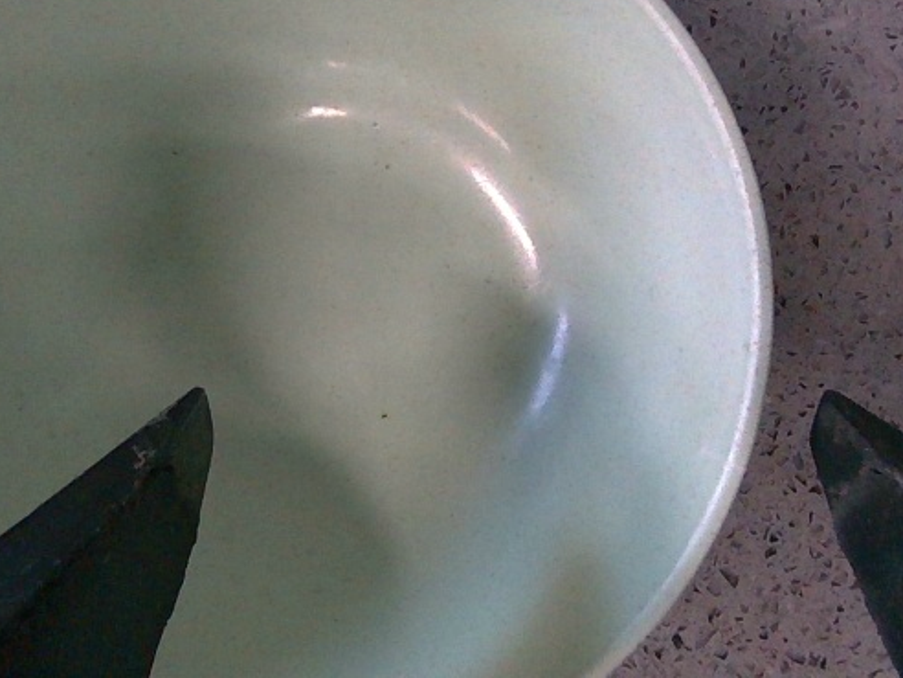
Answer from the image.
Operator: What forward advance puts the fingertips level with the green bowl located at <307, 254>? Answer in millimeters. Answer in JSON.
Robot: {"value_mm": 58}
Operator: To grab the green bowl located at <307, 254>, do I steer left or right? Answer in JSON.
Robot: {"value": "left"}
